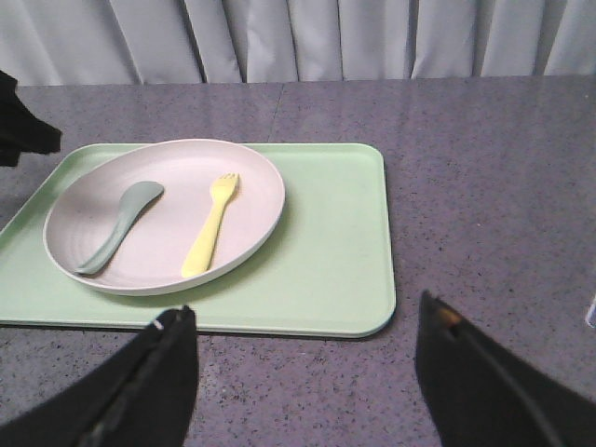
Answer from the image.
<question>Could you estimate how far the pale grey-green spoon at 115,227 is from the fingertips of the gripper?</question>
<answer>About 37.3 cm straight-line.</answer>
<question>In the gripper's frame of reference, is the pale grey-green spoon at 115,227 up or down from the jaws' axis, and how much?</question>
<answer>Shift 9.9 cm down.</answer>
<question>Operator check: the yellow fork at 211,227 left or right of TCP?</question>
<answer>left</answer>
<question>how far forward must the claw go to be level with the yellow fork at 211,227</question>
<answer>31.4 cm along the approach axis.</answer>
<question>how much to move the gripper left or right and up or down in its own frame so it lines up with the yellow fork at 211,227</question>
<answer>Move 8.6 cm left and 9.9 cm down.</answer>
